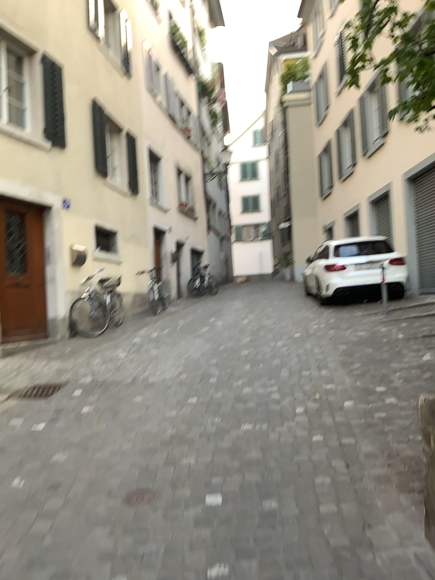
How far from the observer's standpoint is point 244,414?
3.81 m

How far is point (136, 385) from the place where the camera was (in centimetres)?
486

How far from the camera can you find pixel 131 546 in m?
2.23

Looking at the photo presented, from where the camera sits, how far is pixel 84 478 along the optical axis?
2.96 meters

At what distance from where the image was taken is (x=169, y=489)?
107 inches

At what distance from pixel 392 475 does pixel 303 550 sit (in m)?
0.81

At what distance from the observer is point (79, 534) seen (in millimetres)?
2359

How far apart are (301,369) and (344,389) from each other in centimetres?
81

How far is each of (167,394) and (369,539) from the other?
2624 millimetres

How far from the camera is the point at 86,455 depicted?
328 centimetres

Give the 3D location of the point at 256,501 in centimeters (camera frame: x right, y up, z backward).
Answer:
(20, -110, -252)

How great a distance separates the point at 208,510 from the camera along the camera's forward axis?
2.47m

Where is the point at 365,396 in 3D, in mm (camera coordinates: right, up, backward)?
(1195, -884, -3957)

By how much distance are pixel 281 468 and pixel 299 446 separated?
332 millimetres

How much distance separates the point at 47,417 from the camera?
161 inches

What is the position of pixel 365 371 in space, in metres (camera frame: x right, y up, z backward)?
(1.40, -0.80, -4.63)
